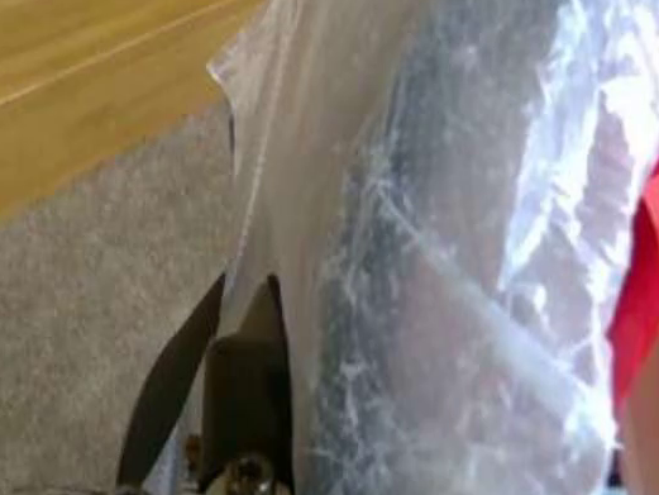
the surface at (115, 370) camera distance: 16 inches.
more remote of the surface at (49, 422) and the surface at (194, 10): The surface at (194, 10).
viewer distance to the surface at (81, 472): 14 inches.
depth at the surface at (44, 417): 14 inches.
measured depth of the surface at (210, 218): 20 inches.
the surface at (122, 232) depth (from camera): 18 inches.
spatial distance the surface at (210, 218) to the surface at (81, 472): 8 inches.
